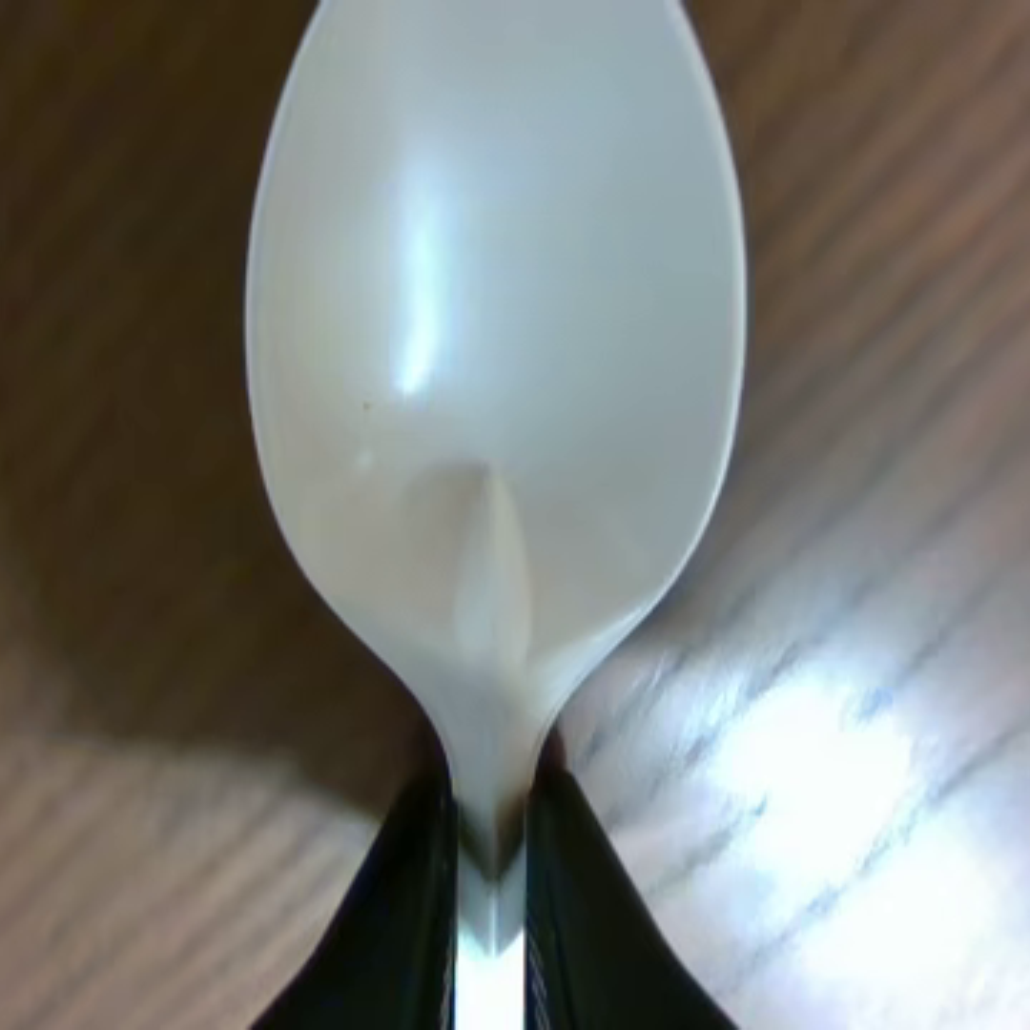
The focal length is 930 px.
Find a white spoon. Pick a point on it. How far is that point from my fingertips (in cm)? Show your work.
Where the fingertips would meet: pixel (470, 852), depth ≈ 9.5 cm
White spoon: pixel (496, 276), depth ≈ 7.4 cm
Ahead = object depth - fingertip depth = 7.4 - 9.5 = -2.1 cm
Right of the fingertips ≈ 0.2 cm
Down from the fingertips ≈ -5.4 cm
Straight-line distance = √(ahead² + right² + down²) = √((-2.1)² + 0.2² + (-5.4)²) = 5.8 cm
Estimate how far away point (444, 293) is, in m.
0.075
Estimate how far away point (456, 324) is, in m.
0.075
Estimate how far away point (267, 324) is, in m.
0.076
